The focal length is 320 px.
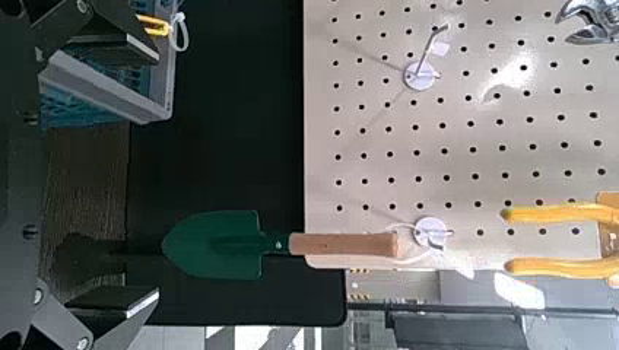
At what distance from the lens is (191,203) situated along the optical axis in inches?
16.40

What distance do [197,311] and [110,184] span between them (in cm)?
20.2

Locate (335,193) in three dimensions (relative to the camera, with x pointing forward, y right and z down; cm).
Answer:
(35.7, 2.7, 1.8)

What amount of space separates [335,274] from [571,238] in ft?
0.806

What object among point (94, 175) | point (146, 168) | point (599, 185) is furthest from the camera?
point (146, 168)

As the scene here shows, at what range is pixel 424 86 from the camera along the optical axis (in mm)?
353

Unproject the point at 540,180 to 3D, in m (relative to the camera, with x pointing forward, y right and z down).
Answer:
(0.318, 0.233, 0.003)

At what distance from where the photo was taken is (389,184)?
1.138ft

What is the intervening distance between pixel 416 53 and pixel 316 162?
0.171 meters

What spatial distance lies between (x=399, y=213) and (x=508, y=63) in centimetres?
20.2

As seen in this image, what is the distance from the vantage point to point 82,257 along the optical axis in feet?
1.223

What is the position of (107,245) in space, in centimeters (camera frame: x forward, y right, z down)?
(40.4, -26.2, 8.9)

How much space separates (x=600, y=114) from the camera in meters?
0.315

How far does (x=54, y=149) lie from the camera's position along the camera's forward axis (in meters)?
0.345

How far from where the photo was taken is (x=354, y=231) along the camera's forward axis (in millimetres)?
347

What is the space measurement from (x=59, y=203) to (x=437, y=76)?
0.444 metres

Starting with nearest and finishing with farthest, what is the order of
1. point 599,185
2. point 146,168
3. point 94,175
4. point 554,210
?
point 554,210
point 599,185
point 94,175
point 146,168

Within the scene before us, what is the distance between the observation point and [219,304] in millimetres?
403

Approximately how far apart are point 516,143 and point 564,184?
2.35 inches

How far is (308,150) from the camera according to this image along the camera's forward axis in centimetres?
37.0

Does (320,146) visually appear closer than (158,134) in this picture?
Yes

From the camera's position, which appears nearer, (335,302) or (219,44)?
(335,302)

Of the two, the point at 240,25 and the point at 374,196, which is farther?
the point at 240,25
